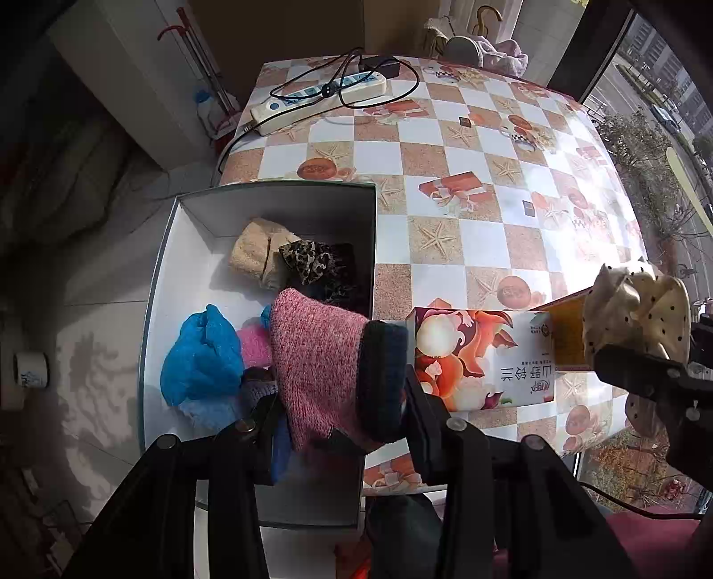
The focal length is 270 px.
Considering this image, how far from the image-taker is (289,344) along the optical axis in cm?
9.3

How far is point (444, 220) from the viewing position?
0.313 meters

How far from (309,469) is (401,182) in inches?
14.01

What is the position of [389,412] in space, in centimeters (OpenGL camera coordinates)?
(1.3, -3.6, -8.5)

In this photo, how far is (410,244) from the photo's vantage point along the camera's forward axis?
12.14 inches

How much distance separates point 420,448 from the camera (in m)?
0.075

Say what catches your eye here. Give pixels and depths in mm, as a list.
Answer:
- white power strip (301, 113): 342 mm
- grey box (267, 196): 241 mm
- chequered tablecloth (468, 187): 322 mm
- leopard scrunchie (305, 261): 235 mm
- dark cuff (383, 381): 83 mm
- orange-and-white carton (483, 361): 214 mm

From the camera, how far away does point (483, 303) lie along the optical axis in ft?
0.956

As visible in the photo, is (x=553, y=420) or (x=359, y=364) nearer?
(x=359, y=364)

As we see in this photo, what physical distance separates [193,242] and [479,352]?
12.37 inches

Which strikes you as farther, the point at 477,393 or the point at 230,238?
the point at 230,238

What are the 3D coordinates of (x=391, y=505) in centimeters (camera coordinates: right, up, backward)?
(8.1, -39.2, -42.4)

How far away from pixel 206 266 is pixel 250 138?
220 millimetres

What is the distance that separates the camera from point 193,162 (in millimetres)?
1020

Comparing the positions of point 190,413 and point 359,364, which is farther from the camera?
point 190,413

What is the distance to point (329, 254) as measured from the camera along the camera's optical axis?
24.2cm

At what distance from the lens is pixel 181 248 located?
0.246m

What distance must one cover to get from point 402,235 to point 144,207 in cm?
131.0
